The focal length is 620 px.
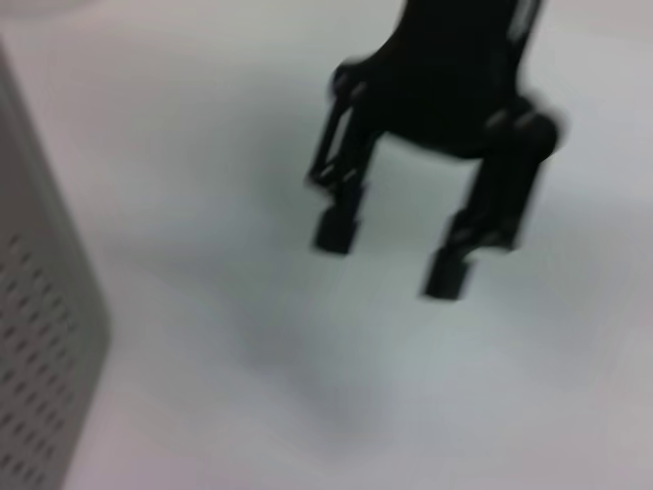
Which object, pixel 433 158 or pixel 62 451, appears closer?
pixel 62 451

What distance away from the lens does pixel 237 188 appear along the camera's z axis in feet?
1.095

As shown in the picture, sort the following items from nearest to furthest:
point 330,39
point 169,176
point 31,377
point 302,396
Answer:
point 31,377 → point 302,396 → point 169,176 → point 330,39

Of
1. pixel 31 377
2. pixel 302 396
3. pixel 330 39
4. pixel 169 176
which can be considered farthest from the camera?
pixel 330 39

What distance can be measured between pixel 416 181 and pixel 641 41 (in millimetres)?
206

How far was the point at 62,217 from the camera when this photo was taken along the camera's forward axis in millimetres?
200

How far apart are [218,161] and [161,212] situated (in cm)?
4.4

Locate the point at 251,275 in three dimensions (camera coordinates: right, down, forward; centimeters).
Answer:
(-3.4, 1.3, 30.6)

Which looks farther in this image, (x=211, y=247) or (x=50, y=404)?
(x=211, y=247)

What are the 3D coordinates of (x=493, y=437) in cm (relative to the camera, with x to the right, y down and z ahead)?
(7.5, 8.2, 27.2)

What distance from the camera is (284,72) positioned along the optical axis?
38.3 centimetres

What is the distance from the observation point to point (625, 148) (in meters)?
0.368

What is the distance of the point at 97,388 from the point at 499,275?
0.198 m

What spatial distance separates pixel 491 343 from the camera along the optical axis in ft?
0.969

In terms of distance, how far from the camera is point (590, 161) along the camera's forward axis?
0.360m

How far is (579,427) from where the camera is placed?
0.277 metres

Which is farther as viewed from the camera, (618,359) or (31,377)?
(618,359)

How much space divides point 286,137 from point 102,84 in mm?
114

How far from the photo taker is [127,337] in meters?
0.285

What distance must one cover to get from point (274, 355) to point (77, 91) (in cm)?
20.0

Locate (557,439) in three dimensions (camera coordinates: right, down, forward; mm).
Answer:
(104, 83, 274)

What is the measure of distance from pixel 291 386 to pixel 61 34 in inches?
10.49

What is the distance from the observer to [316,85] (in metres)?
0.379
